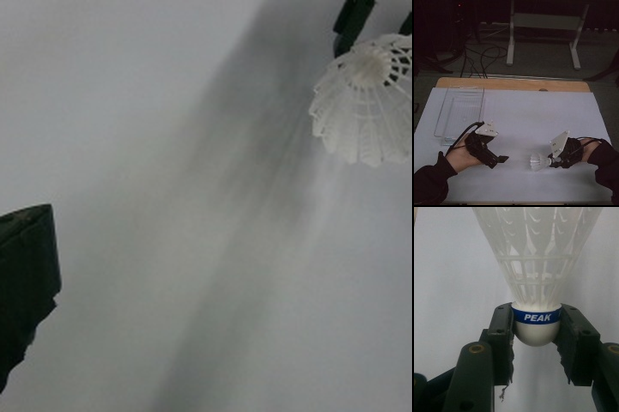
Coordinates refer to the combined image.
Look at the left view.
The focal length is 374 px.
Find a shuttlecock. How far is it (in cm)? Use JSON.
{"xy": [387, 98], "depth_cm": 20.0}
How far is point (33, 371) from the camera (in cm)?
18.9
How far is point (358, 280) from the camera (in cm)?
22.8
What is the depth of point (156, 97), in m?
0.283
